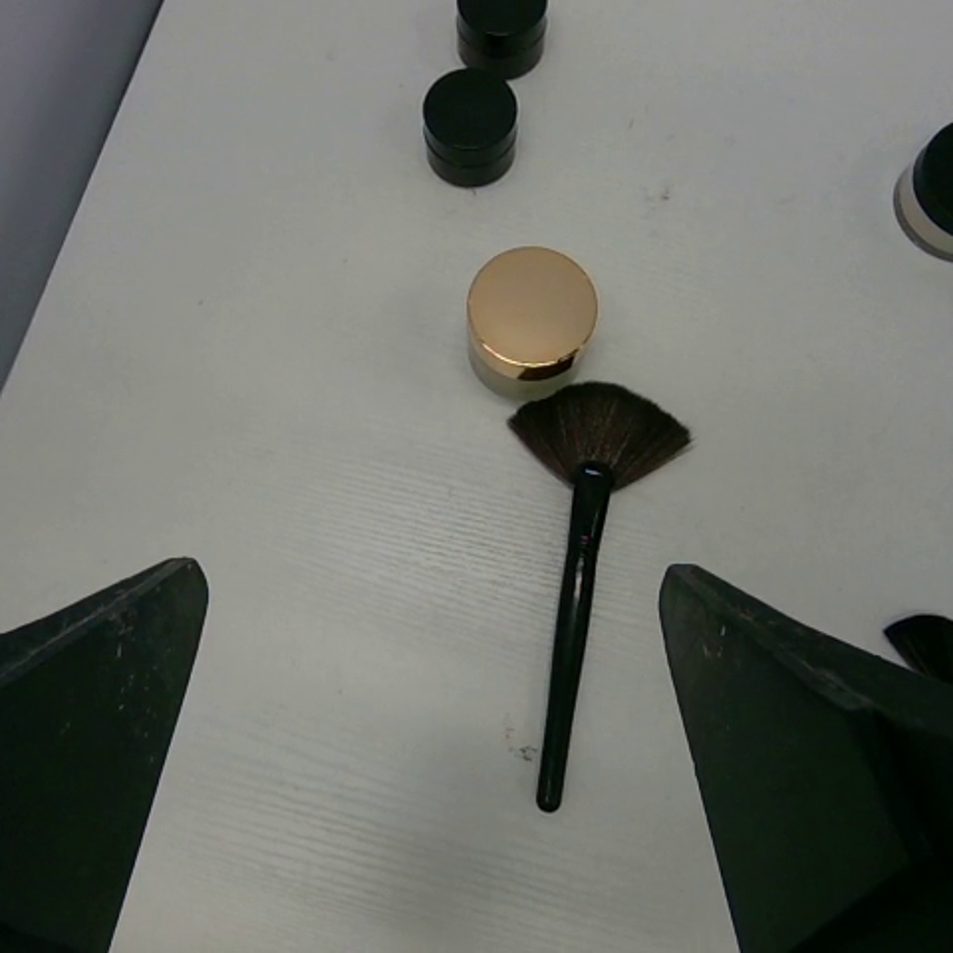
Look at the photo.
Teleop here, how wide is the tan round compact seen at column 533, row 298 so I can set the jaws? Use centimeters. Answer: Maybe 5.3 cm.
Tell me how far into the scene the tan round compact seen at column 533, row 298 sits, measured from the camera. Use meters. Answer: Its depth is about 0.324 m.
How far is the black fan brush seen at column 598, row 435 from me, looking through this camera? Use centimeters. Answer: 34.8 cm or so.
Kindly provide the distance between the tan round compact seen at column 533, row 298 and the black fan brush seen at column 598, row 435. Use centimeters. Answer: Roughly 6.8 cm.
